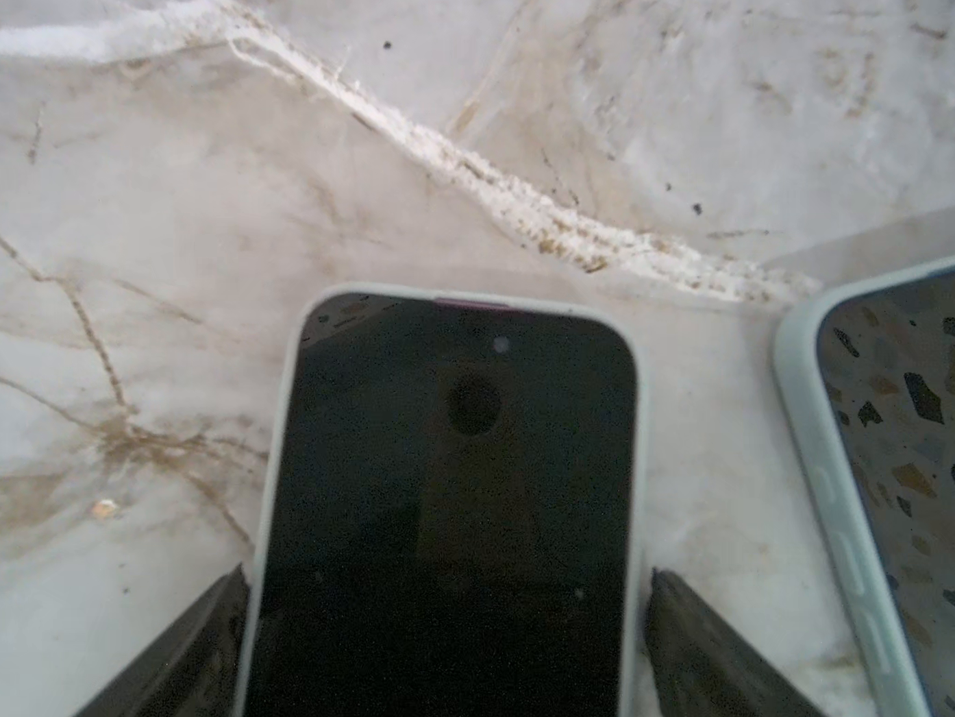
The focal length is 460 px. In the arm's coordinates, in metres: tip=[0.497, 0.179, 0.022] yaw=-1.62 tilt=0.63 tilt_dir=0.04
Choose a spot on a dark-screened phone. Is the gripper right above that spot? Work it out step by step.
Dark-screened phone: at (440, 498)
Spot straight below the gripper: (444, 598)
Error right in the image: about -0.001 m
Error up in the image: about 0.020 m
Image right, in the arm's axes = (cos(yaw), sin(yaw)) = (cos(-1.62), sin(-1.62)) = (-0.049, -0.999)
Image up, in the arm's axes = (-sin(yaw), cos(yaw)) = (0.999, -0.049)
Move = error right * image right + error up * image up = -0.001 * (-0.049, -0.999) + 0.020 * (0.999, -0.049) = (0.020, 0.000) m
New position = tip + move = (0.497, 0.179) + (0.020, 0.000) = (0.517, 0.179) m
Distance to move = sqrt(0.020^2 + 0.000^2) = 0.02000 m
Lined up (within 0.02 m)? 0.02000 >= 0.02, so no
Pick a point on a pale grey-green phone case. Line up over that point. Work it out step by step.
Pale grey-green phone case: at (267, 498)
Spot straight below the gripper: (444, 598)
Error right in the image: about -0.035 m
Error up in the image: about 0.020 m
Image right, in the arm's axes = (cos(yaw), sin(yaw)) = (cos(-1.62), sin(-1.62)) = (-0.049, -0.999)
Image up, in the arm's axes = (-sin(yaw), cos(yaw)) = (0.999, -0.049)
Move = error right * image right + error up * image up = -0.035 * (-0.049, -0.999) + 0.020 * (0.999, -0.049) = (0.022, 0.034) m
New position = tip + move = (0.497, 0.179) + (0.022, 0.034) = (0.519, 0.213) m
Distance to move = sqrt(0.022^2 + 0.034^2) = 0.040 m
Already lined up (within 0.02 m)? 0.040 >= 0.02, so no
